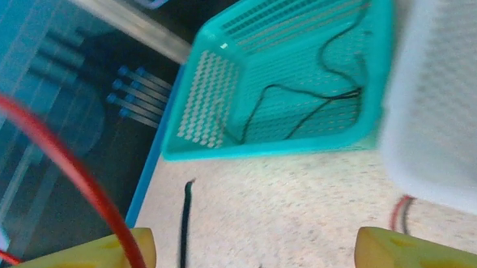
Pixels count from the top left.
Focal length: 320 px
Tell me the distance from the viewpoint to the white basket at (445, 135).
A: 90.2 centimeters B: 25.5 centimeters C: 48.0 centimeters
B

The teal basket at (287, 70) is on the left or the right of the end effector?
A: right B: left
A

how far ahead along the gripper direction is the teal basket at (287, 70)
A: 43.2 centimeters B: 150.7 centimeters C: 80.7 centimeters D: 23.1 centimeters
A

